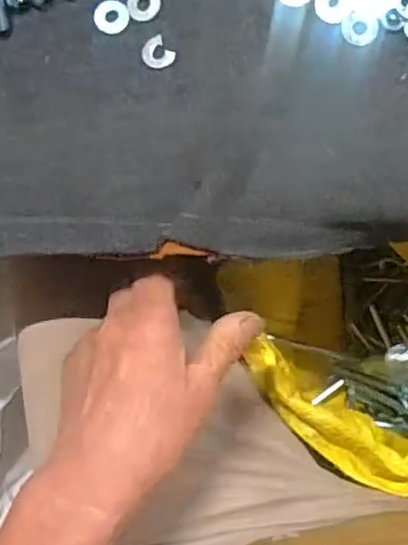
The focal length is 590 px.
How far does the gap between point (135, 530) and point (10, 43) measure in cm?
29.0

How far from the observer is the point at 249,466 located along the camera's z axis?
1.321ft

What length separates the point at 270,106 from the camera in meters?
0.297

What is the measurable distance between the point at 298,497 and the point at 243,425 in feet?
0.200

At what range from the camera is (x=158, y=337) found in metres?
0.308

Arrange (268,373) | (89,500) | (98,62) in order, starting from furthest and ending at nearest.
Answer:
1. (268,373)
2. (98,62)
3. (89,500)

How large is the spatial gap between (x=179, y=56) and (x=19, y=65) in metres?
0.093

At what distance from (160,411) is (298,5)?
0.725ft

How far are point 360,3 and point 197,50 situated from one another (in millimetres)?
89

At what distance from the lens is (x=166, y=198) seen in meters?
0.302

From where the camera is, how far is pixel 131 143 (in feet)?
1.023

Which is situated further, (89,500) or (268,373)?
(268,373)

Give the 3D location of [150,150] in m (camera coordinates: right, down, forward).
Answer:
(-0.027, -0.064, 0.308)

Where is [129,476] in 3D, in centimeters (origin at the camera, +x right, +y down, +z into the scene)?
(-3.5, 9.6, 29.2)

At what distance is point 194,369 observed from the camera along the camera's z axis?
31.2 centimetres

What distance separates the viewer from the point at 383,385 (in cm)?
50.3

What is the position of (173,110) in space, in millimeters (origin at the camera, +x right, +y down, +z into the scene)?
(-16, -85, 307)

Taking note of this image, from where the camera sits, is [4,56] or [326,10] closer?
[326,10]

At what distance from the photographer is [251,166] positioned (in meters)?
0.295

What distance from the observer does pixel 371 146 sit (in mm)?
289

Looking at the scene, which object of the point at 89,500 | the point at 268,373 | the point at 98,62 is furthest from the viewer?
the point at 268,373

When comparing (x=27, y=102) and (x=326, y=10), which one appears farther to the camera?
(x=27, y=102)

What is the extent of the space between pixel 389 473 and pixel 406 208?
20.8 cm
